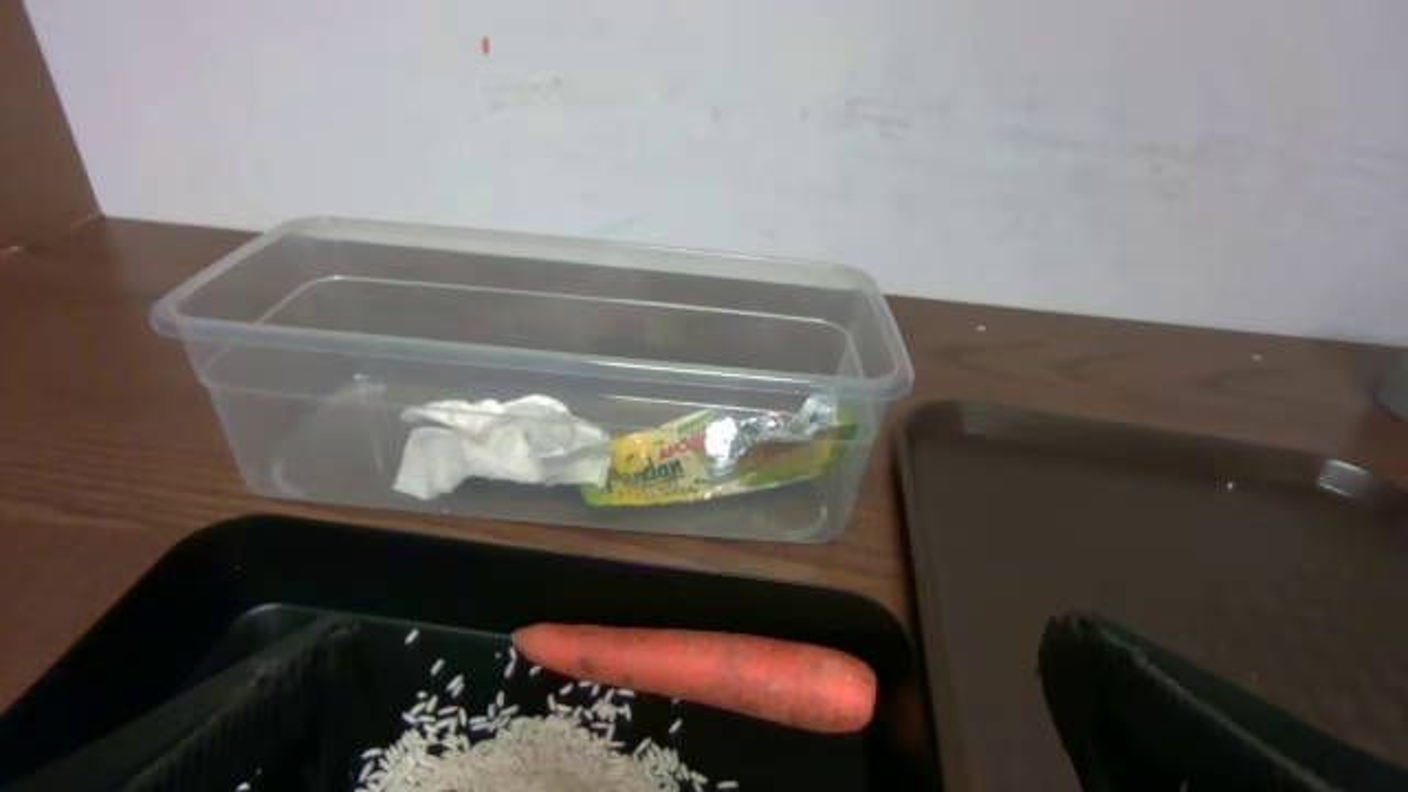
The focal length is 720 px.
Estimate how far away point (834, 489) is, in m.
0.333
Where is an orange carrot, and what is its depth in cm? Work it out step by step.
Pixel: (700, 669)
Edges: (513, 633), (877, 699)
Size in pixels = √((877 − 513)² + (699 − 633)²) = 370 px
Real size ≈ 13.9 cm
Depth = focal length × real size ÷ size in pixels = 720 × 13.9 ÷ 370 = 27.0 cm
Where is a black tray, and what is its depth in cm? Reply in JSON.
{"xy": [133, 606], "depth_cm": 23.8}
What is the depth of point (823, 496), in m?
0.334
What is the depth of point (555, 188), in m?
0.592
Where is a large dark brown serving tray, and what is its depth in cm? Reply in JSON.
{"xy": [1145, 553], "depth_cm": 36.8}
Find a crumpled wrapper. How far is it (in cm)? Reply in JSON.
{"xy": [716, 449], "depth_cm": 31.4}
